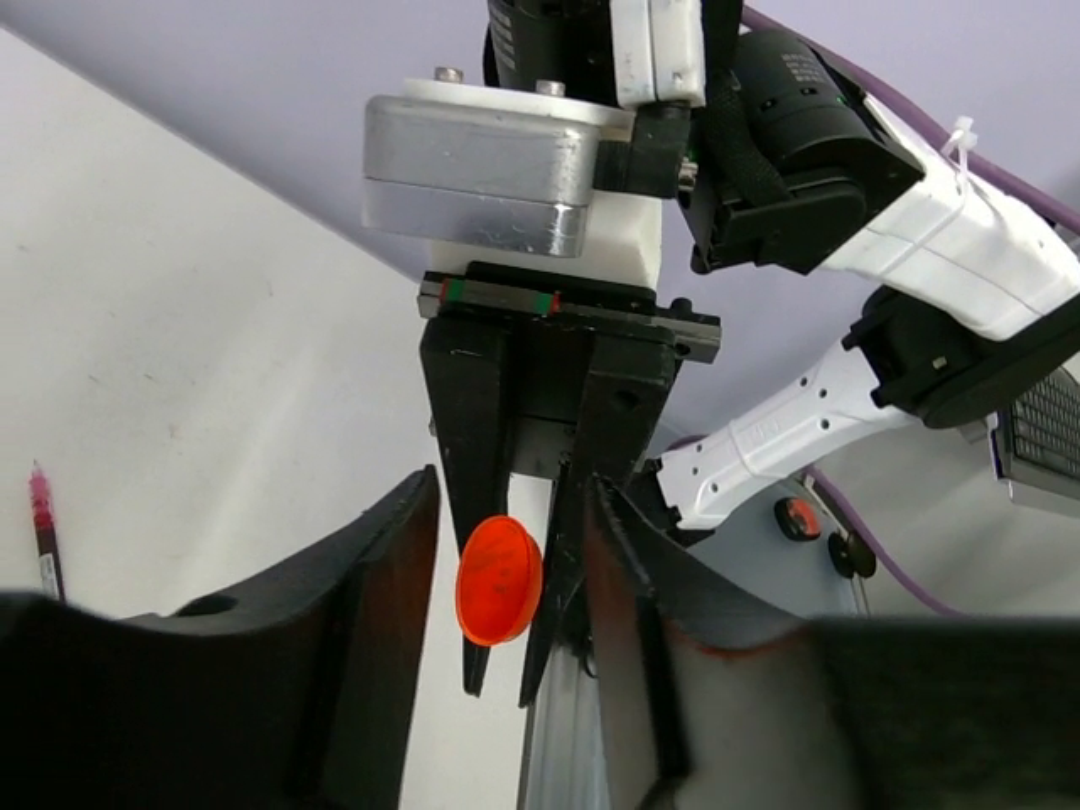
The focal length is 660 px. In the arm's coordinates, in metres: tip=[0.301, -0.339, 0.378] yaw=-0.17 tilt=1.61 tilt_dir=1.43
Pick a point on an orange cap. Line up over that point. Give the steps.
Orange cap: at (500, 572)
Spot straight below the gripper: (170, 788)
Offset right in the picture ~ 0.002 m
Offset up in the picture ~ -0.018 m (measured in the arm's xy plane; from this camera angle, the point appears above the landing spot)
Picture right, in the arm's axes = (cos(yaw), sin(yaw)) = (cos(-0.17), sin(-0.17)) = (0.986, -0.169)
Picture up, in the arm's axes = (-sin(yaw), cos(yaw)) = (0.169, 0.986)
Move = offset right * picture right + offset up * picture up = 0.002 * (0.986, -0.169) + (-0.018) * (0.169, 0.986) = (-0.001, -0.018) m
Goal = tip + move = (0.301, -0.339) + (-0.001, -0.018) = (0.300, -0.357) m
Length of the move = sqrt((-0.001)**2 + (-0.018)**2) = 0.018 m
Lined up already (within 0.02 m)? 0.018 < 0.02, so yes
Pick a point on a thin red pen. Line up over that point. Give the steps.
Thin red pen: at (39, 485)
Spot straight below the gripper: (170, 788)
Offset right in the picture ~ -0.135 m
Offset up in the picture ~ 0.150 m
Picture right, in the arm's axes = (cos(yaw), sin(yaw)) = (cos(-0.17), sin(-0.17)) = (0.986, -0.169)
Picture up, in the arm's axes = (-sin(yaw), cos(yaw)) = (0.169, 0.986)
Move = offset right * picture right + offset up * picture up = -0.135 * (0.986, -0.169) + 0.150 * (0.169, 0.986) = (-0.108, 0.171) m
Goal = tip + move = (0.301, -0.339) + (-0.108, 0.171) = (0.193, -0.168) m
Length of the move = sqrt((-0.108)**2 + 0.171**2) = 0.202 m
Lined up already (within 0.02 m)? 0.202 >= 0.02, so no
